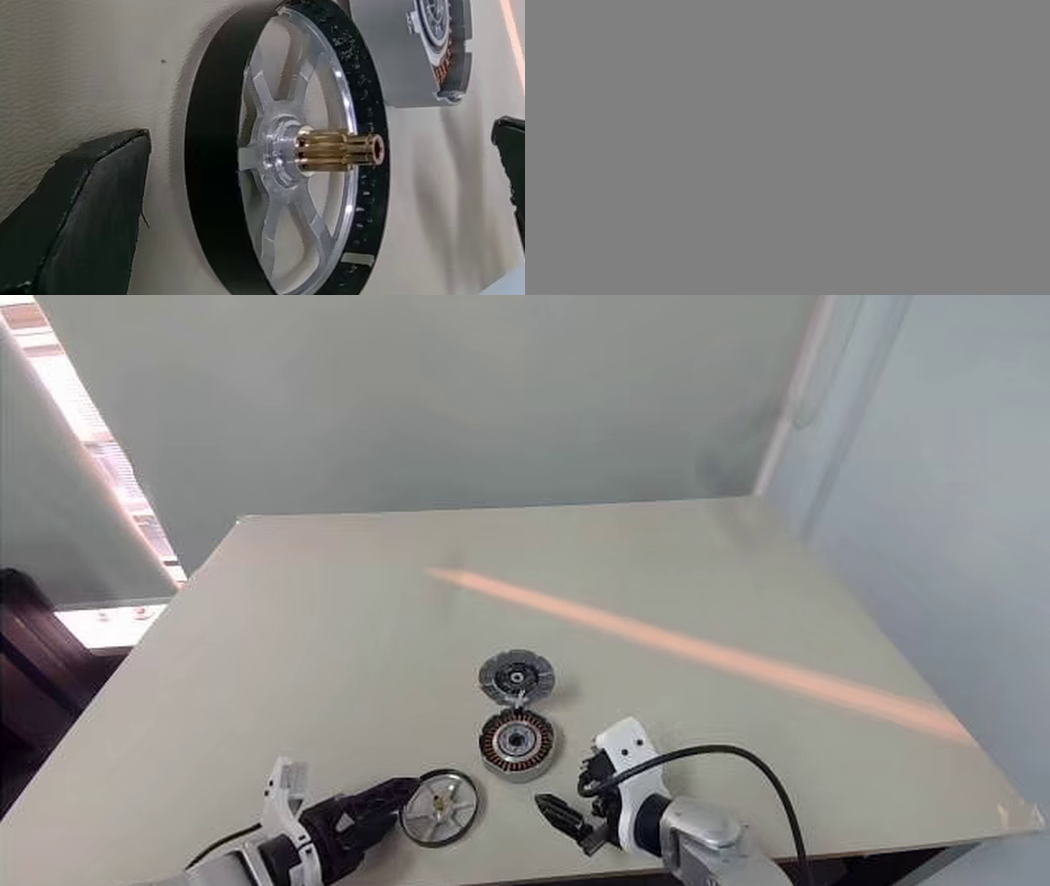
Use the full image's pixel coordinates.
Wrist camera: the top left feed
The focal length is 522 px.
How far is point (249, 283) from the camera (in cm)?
11.8
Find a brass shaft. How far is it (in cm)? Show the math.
Pixel: (342, 149)
Edges: (295, 150), (385, 150)
Span in pixels = 385 − 295 = 90 px
Actual span ≈ 2.3 cm
Depth = focal length × actual span ÷ span in pixels = 522 × 2.3 ÷ 90 = 13.3 cm
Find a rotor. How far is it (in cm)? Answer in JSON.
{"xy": [296, 157], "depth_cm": 13.5}
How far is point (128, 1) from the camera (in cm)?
10.8
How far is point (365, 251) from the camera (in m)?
0.167
